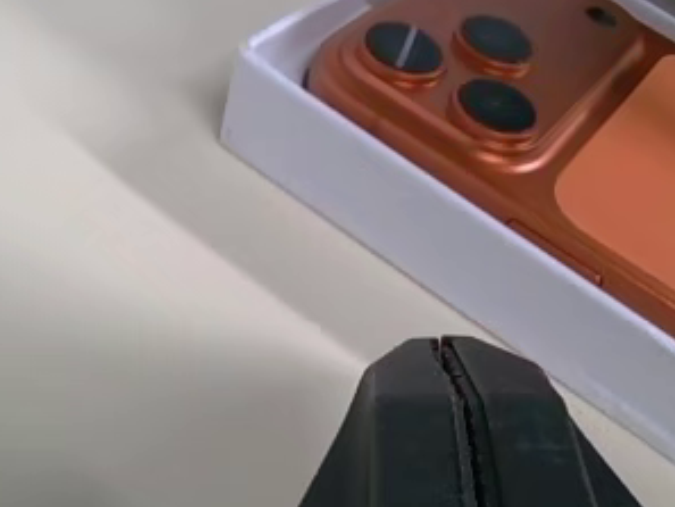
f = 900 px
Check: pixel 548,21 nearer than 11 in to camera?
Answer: Yes
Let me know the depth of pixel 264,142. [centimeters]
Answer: The depth is 16 cm.
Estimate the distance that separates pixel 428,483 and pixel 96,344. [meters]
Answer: Roughly 0.08 m in a straight line.
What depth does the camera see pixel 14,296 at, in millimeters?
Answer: It's 133 mm away.
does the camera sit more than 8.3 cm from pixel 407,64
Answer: Yes
